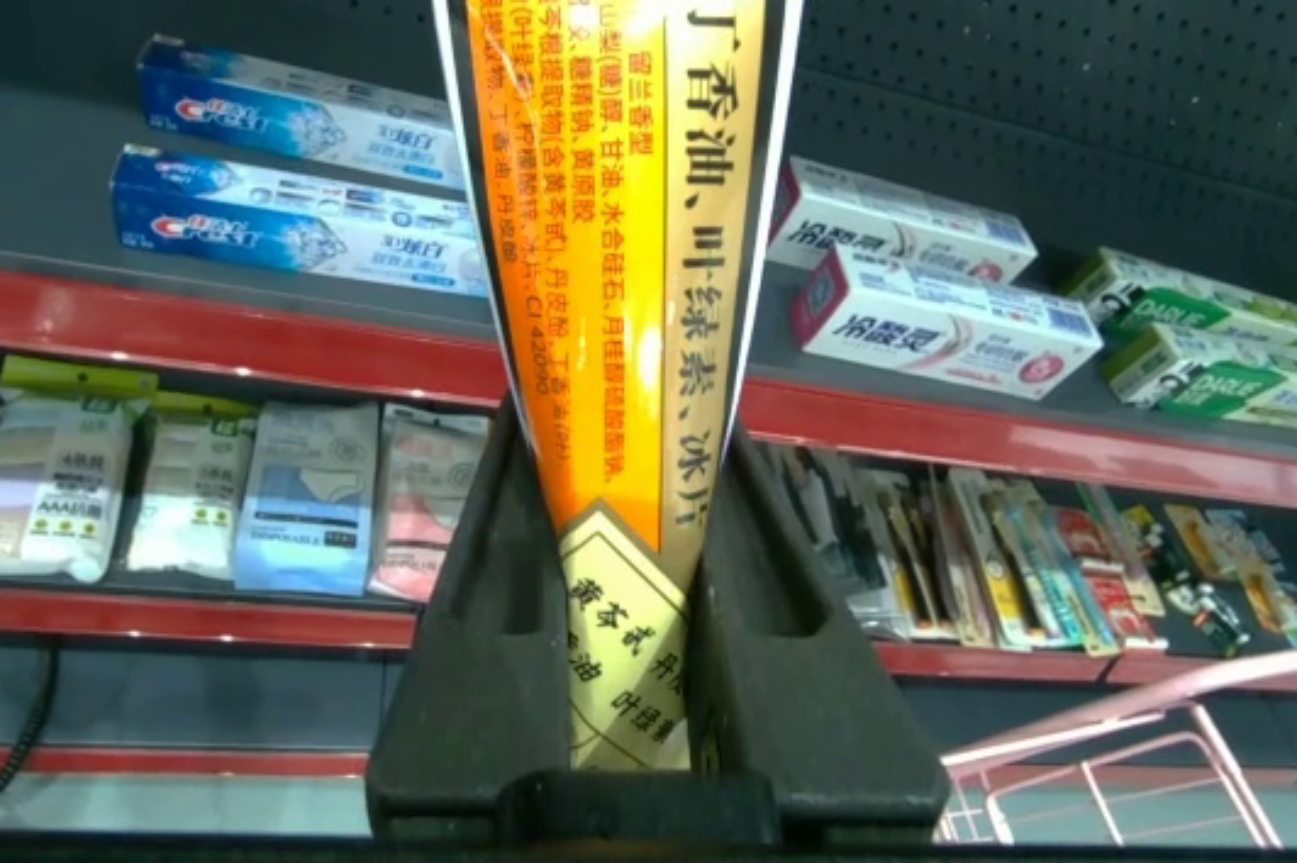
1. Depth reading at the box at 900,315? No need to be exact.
About 488 millimeters from the camera.
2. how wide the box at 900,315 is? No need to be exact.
Around 66 millimeters across.
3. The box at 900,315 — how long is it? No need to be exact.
193 millimeters, roughly.
